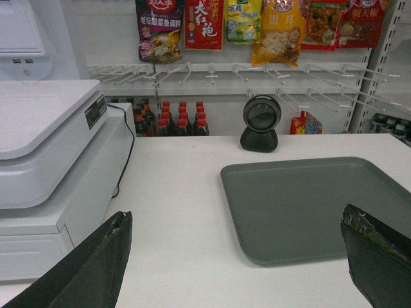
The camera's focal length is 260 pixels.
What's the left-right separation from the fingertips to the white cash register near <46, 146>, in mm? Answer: My estimate is 200 mm left.
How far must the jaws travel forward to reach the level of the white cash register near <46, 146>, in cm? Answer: 19.2 cm.
